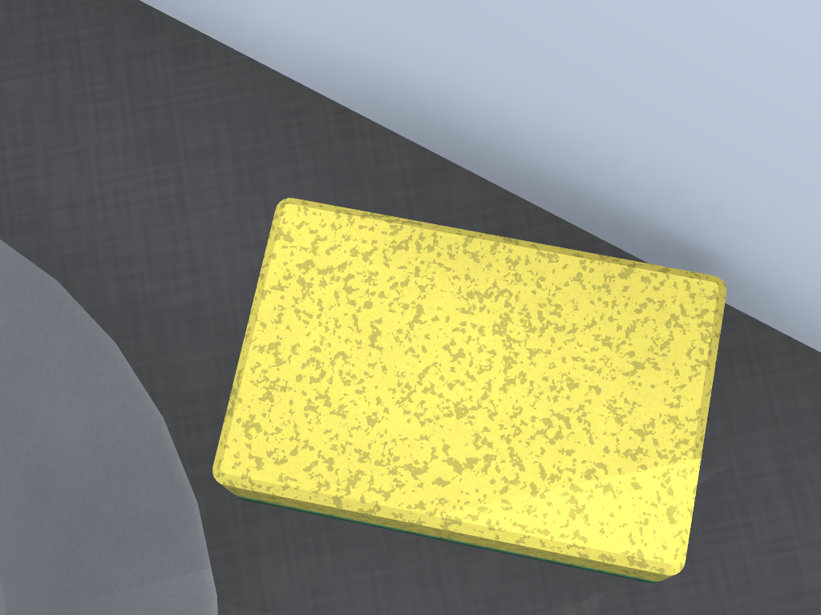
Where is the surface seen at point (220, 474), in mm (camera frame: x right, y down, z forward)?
(-37, 33, 268)

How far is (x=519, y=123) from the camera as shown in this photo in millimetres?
270

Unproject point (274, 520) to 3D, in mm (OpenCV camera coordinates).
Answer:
(-29, 46, 292)

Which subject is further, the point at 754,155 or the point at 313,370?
the point at 313,370

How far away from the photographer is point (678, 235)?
0.915ft

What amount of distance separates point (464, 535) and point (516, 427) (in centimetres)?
2.4

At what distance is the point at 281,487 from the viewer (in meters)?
0.266

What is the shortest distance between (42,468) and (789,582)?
0.158m

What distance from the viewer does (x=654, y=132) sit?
0.241 meters

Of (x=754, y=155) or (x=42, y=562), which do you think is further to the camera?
(x=42, y=562)

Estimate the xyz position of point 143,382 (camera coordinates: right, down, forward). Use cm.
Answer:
(-5.9, 1.7, 30.1)

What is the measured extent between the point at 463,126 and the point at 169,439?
0.293 ft

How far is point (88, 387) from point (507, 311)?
0.088m

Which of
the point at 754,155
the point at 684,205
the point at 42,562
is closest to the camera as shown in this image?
the point at 754,155

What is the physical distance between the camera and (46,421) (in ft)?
0.937

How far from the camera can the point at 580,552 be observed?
262 millimetres

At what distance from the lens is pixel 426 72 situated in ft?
0.891

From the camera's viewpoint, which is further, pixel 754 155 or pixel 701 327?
pixel 701 327

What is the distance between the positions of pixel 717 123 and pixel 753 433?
3.62 inches

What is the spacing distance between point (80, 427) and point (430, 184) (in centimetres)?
9.5

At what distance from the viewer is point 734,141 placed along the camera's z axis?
228 millimetres

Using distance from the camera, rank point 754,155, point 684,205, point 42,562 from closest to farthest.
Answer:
point 754,155, point 684,205, point 42,562

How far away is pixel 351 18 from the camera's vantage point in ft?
0.875
